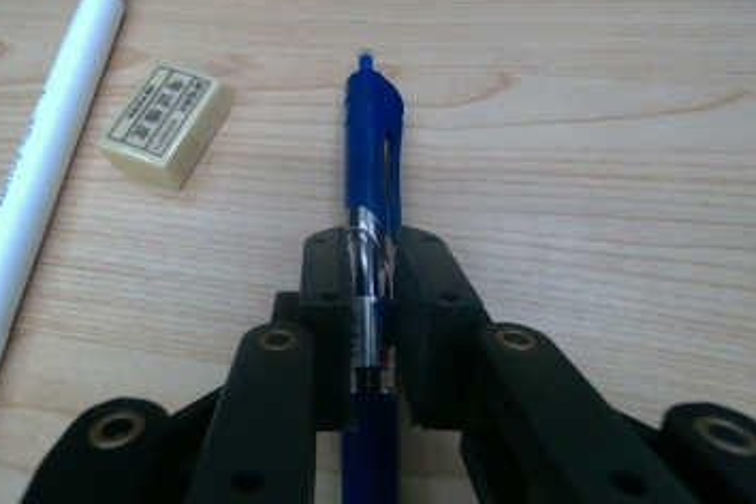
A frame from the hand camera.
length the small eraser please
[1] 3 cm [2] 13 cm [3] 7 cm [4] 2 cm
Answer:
[1]
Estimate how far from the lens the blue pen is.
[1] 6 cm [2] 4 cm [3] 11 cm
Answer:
[3]
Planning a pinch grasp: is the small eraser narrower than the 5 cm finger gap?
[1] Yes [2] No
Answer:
[1]
